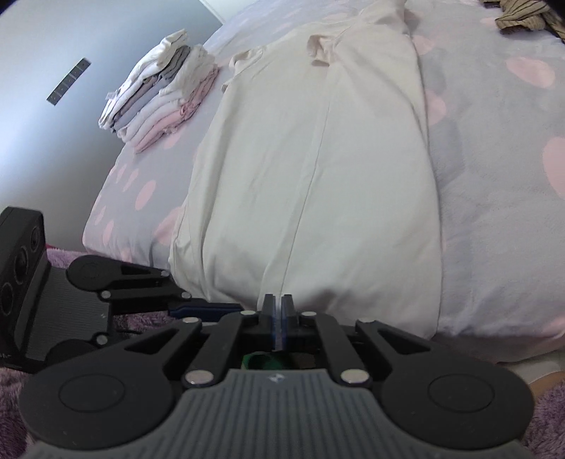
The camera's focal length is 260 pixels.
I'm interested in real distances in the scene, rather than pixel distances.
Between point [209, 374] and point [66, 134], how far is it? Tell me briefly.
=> approx 1981 millimetres
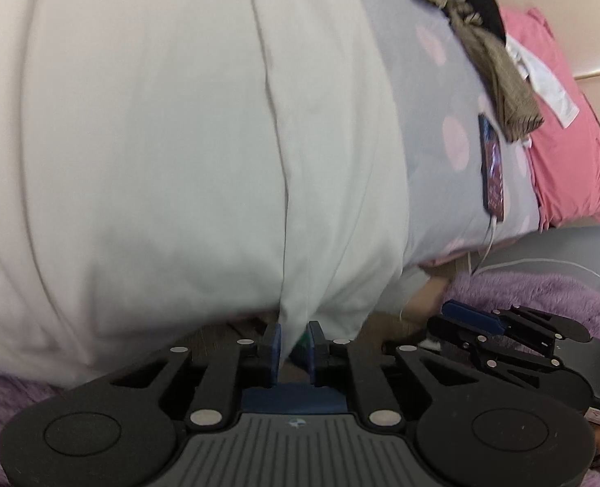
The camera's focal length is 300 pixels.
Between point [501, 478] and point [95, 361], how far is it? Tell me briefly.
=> approx 190 millimetres
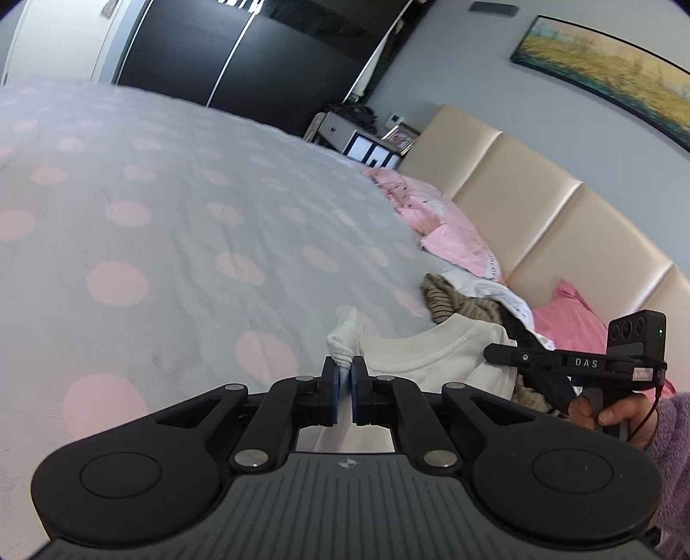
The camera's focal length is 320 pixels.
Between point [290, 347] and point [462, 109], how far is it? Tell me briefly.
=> approx 1747 millimetres
